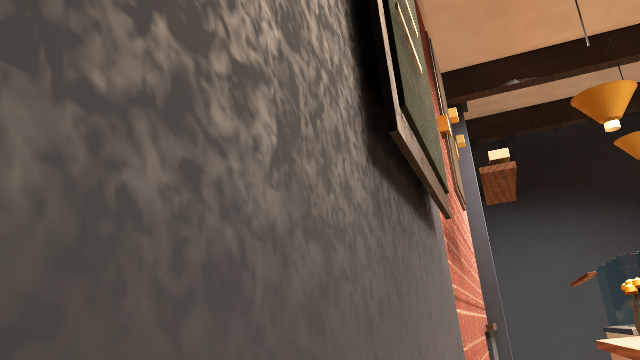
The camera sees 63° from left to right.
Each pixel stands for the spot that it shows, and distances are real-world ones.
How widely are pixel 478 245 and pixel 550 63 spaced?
80.63 inches

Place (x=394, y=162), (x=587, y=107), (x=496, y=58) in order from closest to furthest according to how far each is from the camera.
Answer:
(x=394, y=162) < (x=587, y=107) < (x=496, y=58)

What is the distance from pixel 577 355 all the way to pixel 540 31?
4454 mm

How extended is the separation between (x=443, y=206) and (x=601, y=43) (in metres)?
4.61

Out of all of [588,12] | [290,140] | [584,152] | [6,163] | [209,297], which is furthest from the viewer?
[584,152]

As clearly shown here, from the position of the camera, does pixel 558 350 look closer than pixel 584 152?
Yes

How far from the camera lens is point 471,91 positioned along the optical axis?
5.69 metres

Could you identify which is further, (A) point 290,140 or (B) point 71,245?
(A) point 290,140

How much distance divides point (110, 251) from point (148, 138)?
0.290 feet

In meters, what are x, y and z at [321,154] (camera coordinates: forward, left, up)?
(0.735, -0.002, 0.036)

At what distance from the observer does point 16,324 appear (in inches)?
9.13

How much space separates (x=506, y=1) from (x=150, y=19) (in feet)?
16.03

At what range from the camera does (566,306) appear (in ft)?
23.85

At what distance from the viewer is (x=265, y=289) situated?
1.572ft

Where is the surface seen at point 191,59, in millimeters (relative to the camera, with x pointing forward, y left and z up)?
(431, 106, 99)

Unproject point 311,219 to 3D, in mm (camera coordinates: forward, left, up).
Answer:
(640, 10, -48)

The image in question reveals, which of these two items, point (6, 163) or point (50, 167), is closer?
point (6, 163)

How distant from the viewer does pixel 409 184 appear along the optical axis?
1.54 meters

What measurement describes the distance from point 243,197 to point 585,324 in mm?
7860

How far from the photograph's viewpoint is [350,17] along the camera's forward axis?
1.16 meters

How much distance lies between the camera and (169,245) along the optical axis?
35.2 cm

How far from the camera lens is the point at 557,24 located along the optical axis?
5144 millimetres

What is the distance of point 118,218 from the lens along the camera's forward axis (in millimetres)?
309
